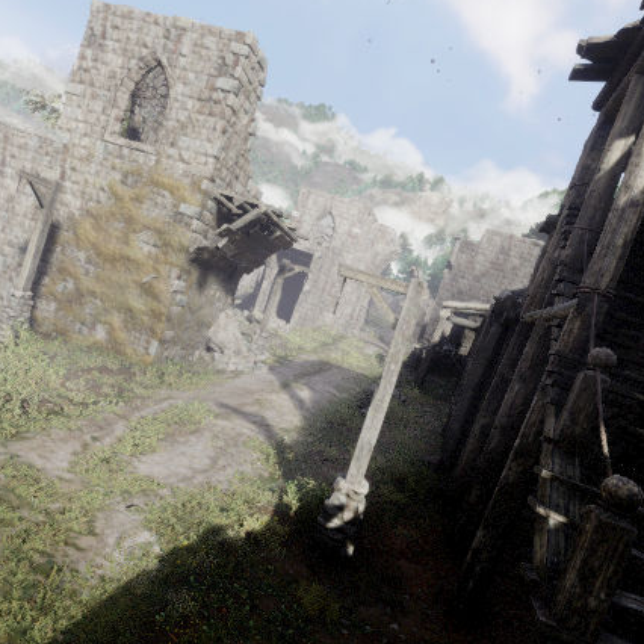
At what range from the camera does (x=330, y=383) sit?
21.3m

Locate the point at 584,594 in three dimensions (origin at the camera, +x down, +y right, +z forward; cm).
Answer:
(223, 213, 402)

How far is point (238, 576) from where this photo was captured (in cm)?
664

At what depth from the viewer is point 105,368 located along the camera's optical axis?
14349mm

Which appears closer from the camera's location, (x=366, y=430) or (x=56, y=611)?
(x=56, y=611)

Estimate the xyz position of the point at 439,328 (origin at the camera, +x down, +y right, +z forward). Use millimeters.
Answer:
(391, 6235, 26441)

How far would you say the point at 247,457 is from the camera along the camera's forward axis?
1076 centimetres

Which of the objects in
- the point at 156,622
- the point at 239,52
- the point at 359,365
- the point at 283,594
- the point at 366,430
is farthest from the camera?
the point at 359,365

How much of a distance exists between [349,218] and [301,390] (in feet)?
77.5

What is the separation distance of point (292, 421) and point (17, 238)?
13.0m

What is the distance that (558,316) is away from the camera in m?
8.24

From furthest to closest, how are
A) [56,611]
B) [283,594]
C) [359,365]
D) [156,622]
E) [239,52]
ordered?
1. [359,365]
2. [239,52]
3. [283,594]
4. [156,622]
5. [56,611]

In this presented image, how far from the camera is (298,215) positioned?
40.2 metres

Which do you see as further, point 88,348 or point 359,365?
point 359,365

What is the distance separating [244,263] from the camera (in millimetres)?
19315

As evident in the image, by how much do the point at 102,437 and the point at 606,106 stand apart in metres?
12.9

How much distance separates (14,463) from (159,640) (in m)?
4.04

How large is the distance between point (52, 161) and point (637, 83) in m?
16.9

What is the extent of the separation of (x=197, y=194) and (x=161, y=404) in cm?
716

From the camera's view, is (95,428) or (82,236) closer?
(95,428)

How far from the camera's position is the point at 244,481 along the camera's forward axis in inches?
375

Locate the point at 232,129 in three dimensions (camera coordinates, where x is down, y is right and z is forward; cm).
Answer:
(-647, -307, 1627)

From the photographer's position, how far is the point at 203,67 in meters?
15.8
